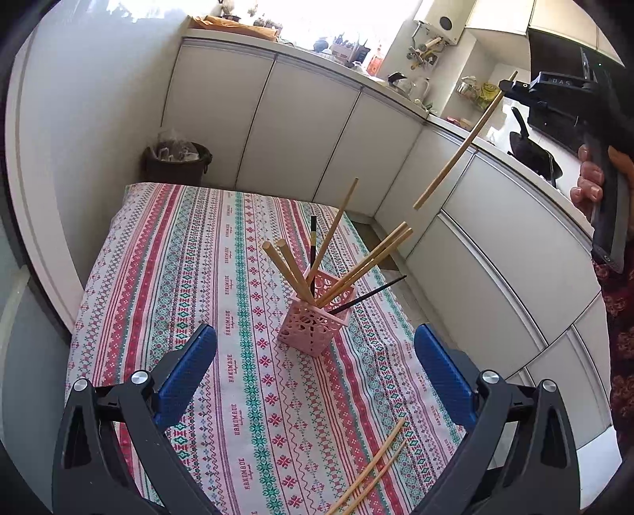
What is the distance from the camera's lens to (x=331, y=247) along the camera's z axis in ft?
1.870

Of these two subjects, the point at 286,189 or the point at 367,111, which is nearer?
the point at 367,111

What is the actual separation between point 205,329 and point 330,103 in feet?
3.477

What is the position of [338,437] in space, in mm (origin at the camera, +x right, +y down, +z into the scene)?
(28, 229, 251)

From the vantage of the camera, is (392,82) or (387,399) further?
(392,82)

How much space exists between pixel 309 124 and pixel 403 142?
0.497 meters

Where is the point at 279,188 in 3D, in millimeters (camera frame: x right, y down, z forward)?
(-180, -340, 1133)

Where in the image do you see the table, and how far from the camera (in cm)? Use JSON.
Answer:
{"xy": [150, 277], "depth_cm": 31.7}

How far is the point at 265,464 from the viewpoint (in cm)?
19.8

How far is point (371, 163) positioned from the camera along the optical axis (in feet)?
3.770

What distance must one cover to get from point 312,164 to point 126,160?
801 mm

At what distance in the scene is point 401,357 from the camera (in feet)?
1.284

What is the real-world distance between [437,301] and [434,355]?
97.9cm

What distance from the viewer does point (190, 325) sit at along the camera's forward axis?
0.978 feet

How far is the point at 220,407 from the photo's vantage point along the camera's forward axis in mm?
233

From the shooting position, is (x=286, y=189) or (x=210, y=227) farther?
(x=286, y=189)

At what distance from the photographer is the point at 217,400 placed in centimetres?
23.9

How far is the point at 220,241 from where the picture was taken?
0.440m
